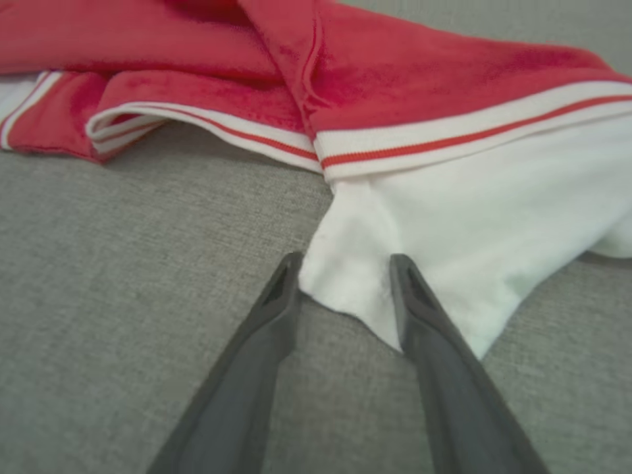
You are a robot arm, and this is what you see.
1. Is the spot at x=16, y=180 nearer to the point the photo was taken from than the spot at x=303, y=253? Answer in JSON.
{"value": false}
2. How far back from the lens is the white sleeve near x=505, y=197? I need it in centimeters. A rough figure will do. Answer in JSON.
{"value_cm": 9}
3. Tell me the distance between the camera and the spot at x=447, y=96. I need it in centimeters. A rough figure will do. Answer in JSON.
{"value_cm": 11}
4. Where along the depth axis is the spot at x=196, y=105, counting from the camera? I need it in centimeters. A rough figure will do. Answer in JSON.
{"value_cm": 13}
